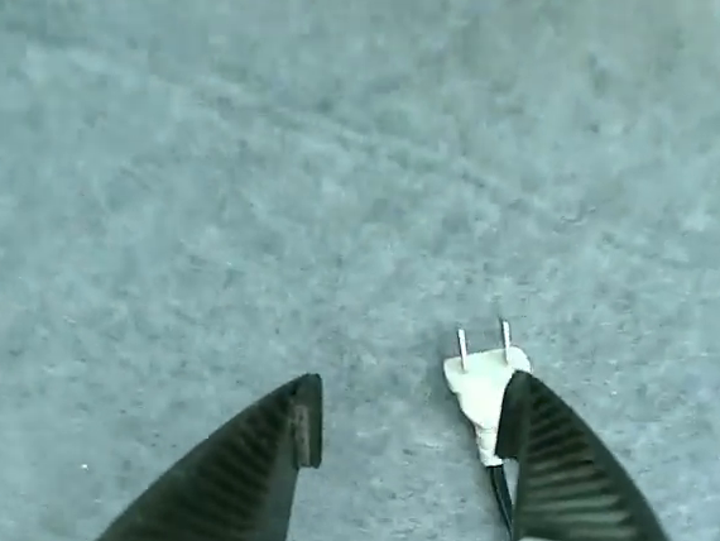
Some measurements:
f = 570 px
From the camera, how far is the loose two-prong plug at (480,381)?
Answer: 6.9 inches
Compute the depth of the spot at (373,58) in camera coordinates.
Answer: 5.9 inches
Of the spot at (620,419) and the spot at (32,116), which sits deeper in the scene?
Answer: The spot at (620,419)
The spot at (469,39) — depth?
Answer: 5.8 inches
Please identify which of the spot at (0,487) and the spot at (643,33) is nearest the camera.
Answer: The spot at (643,33)
